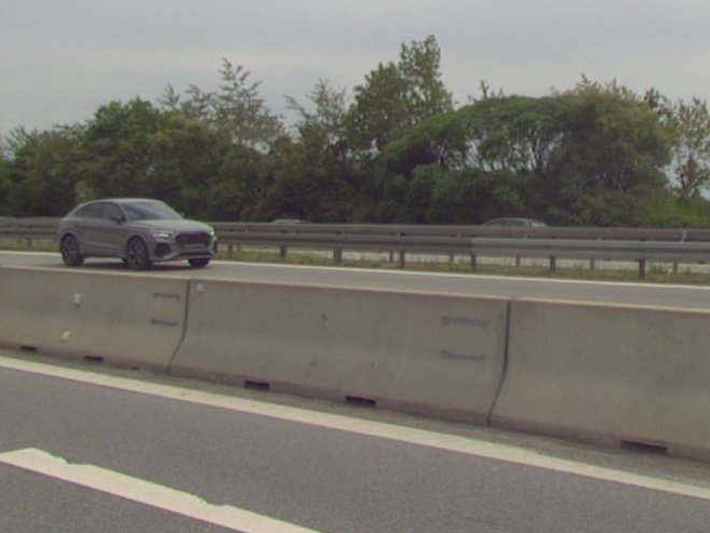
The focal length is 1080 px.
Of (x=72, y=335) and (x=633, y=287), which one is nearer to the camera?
(x=72, y=335)

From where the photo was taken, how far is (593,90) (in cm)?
5712

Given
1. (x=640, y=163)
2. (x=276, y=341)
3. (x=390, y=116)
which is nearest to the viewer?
(x=276, y=341)

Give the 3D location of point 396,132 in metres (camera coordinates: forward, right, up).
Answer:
(62.06, 2.43, 7.57)

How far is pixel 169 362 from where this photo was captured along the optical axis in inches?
372

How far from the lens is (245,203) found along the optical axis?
7141 cm

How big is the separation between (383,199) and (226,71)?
69.2ft

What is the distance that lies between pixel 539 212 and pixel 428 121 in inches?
312

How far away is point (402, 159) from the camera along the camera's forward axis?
59951mm

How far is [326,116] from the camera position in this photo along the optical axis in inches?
3001

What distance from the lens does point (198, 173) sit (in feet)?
252

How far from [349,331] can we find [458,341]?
1.07 metres

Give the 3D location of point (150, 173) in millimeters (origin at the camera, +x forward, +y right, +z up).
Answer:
(77629, -14471, 6482)

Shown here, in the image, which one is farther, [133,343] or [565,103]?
[565,103]

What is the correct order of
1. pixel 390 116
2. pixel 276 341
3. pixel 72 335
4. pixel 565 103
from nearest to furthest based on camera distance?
1. pixel 276 341
2. pixel 72 335
3. pixel 565 103
4. pixel 390 116

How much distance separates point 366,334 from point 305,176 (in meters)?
57.4

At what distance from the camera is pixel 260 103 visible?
3052 inches

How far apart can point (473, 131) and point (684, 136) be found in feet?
37.2

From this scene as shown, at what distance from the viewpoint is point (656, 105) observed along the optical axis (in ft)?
194

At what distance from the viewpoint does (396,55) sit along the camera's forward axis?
6472cm

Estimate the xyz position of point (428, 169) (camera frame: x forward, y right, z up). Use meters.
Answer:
(56.56, 3.94, 5.03)

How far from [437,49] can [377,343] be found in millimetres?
58417
